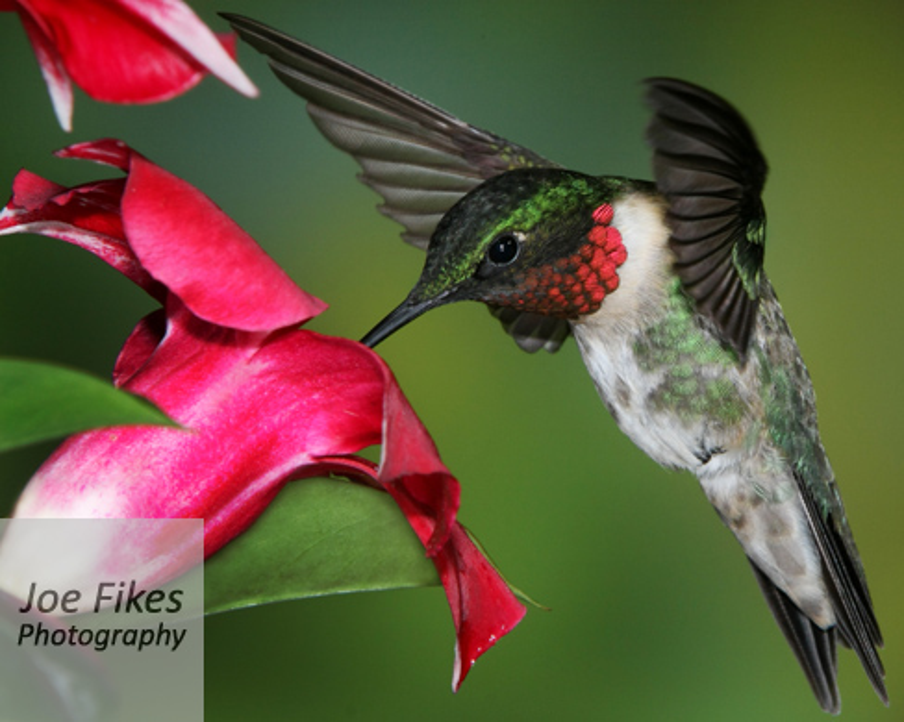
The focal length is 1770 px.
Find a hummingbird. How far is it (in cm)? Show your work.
Position in the image: (630, 310)
Edges: (236, 15), (886, 698)
Span in pixels = √((886 − 236)² + (698 − 15)²) = 943 px
True span ≈ 9.5 cm
Distance from the camera = focal length × true span ÷ span in pixels = 1770 × 9.5 ÷ 943 = 17.8 cm
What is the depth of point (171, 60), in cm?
10.8
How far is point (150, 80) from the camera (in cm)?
10.8
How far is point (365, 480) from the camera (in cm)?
12.9
